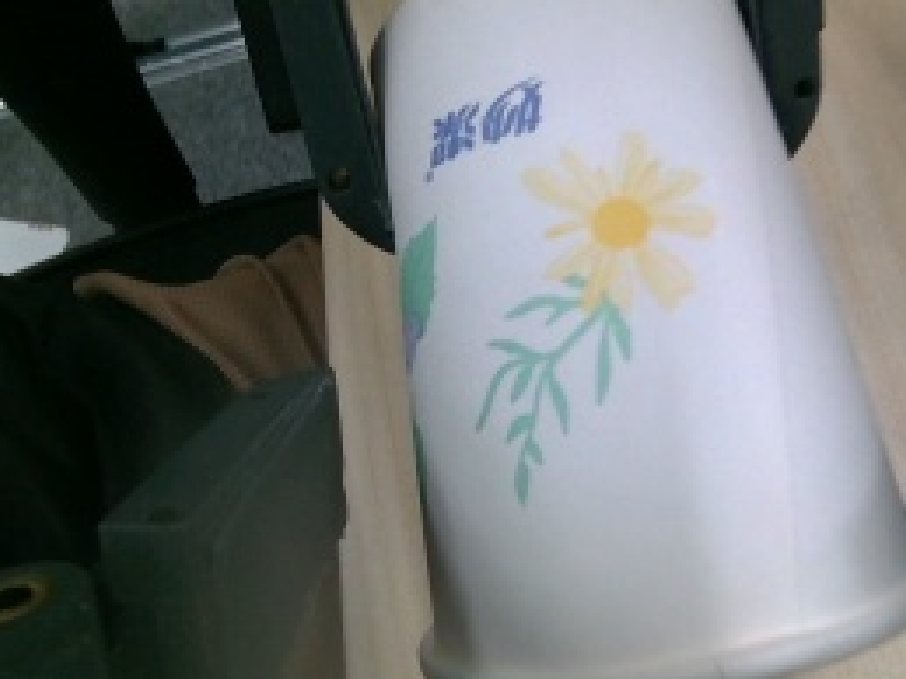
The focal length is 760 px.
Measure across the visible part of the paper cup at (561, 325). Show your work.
Real size: about 4.9 cm
Edges: (405, 337), (835, 306)
Apparent size = sqrt((835 - 405)^2 + (337 - 306)^2) = 431 px
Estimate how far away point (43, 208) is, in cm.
114.6
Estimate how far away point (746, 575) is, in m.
0.07
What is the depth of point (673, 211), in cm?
8.0
